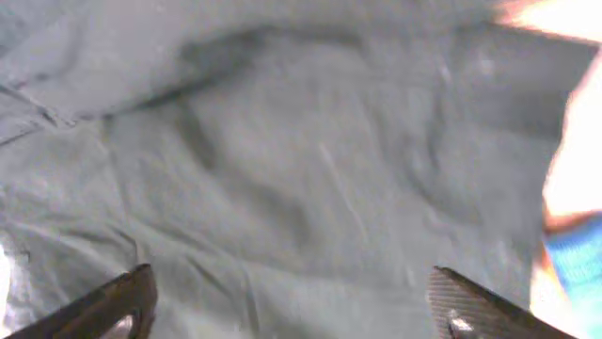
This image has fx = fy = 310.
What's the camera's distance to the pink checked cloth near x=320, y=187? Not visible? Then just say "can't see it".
can't see it
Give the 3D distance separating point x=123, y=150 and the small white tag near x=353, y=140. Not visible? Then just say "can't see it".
can't see it
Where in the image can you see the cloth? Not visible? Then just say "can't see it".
x=301, y=169
